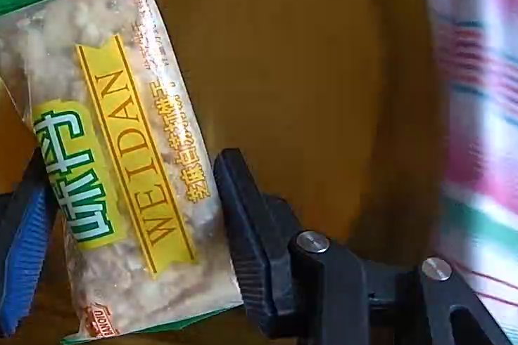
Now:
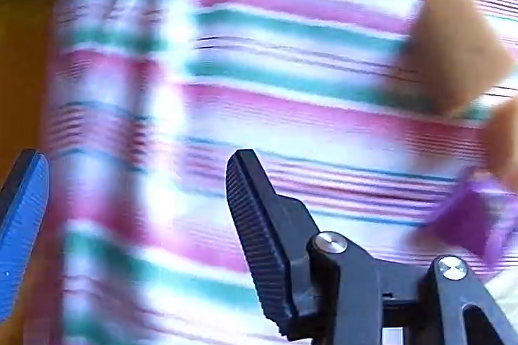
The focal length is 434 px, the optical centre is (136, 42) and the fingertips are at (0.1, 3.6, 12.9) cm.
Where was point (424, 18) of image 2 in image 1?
out of view
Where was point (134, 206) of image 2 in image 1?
[471, 139]
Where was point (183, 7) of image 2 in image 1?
out of view
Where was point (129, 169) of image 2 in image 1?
[458, 89]
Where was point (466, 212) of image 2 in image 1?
out of view
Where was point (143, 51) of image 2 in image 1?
out of view
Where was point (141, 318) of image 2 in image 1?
[469, 281]
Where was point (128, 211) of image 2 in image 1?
[462, 145]
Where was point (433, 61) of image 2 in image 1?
out of view
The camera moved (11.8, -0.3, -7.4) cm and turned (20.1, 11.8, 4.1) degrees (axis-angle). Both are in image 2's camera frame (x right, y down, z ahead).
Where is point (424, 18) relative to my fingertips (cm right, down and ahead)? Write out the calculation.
Match in image 1: out of view, so can't triangulate
Depth by eye ≈ 23.1 cm
Right of the camera ≈ 18.4 cm
Down from the camera ≈ -1.5 cm
Offset = (right, down, depth) - fingertips = (18.4, -1.5, 23.1) - (0.1, 3.6, 12.9) = (18.3, -5.1, 10.2) cm
If I closed now, would that point be between the fingertips? no
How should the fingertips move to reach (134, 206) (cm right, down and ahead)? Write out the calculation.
Match in image 1: (471, 139)
Lens distortion: too large to triangulate
Depth by eye ≈ 21.9 cm
Right of the camera ≈ -0.1 cm
Down from the camera ≈ 8.8 cm
Offset = (right, down, depth) - fingertips = (-0.1, 8.8, 21.9) - (0.1, 3.6, 12.9) = (-0.2, 5.2, 9.0) cm
If I closed now, would that point be between the fingertips? no
